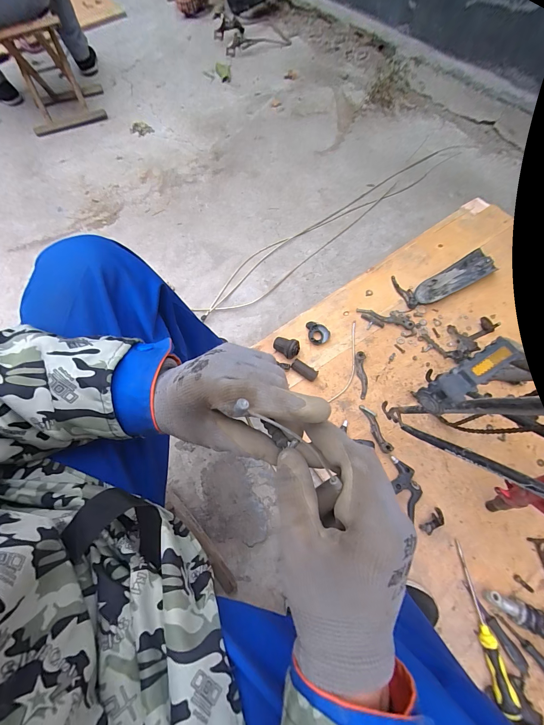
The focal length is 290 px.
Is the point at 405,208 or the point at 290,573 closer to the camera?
the point at 290,573

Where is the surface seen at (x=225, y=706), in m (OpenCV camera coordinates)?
(-0.036, 0.265, 0.226)

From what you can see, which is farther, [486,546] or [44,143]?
[44,143]

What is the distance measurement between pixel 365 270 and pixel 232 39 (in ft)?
4.847

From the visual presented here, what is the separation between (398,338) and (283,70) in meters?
1.471

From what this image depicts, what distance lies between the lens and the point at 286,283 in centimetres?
90.2

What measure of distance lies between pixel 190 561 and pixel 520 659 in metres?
0.651

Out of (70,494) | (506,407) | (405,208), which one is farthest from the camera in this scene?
(405,208)

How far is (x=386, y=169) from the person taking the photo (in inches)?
43.01

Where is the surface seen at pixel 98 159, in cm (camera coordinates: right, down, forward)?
(-67.2, -78.5, 113.9)

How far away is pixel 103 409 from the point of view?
0.250 meters

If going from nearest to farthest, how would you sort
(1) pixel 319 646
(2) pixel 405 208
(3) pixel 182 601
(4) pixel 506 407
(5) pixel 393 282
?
(1) pixel 319 646
(3) pixel 182 601
(4) pixel 506 407
(5) pixel 393 282
(2) pixel 405 208

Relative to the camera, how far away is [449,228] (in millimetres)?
955

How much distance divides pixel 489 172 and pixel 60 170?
1586 mm

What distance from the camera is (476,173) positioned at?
1.075 m

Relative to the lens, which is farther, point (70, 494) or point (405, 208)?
point (405, 208)

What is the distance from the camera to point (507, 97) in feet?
3.858

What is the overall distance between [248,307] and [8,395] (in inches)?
26.25

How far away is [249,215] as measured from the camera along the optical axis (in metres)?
1.025

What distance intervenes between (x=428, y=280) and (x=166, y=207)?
0.895 meters

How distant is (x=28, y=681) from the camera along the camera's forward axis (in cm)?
16.7

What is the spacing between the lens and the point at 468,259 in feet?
2.853

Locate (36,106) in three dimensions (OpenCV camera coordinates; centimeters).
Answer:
(-97.6, -106.3, 122.2)
